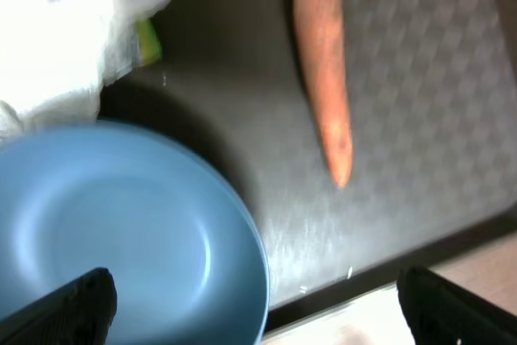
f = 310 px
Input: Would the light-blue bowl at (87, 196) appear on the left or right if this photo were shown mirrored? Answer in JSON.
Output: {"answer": "right"}
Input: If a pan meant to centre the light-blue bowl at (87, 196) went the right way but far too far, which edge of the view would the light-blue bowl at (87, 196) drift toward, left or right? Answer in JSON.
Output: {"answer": "right"}
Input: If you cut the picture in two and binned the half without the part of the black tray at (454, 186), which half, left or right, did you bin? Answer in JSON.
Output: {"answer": "left"}
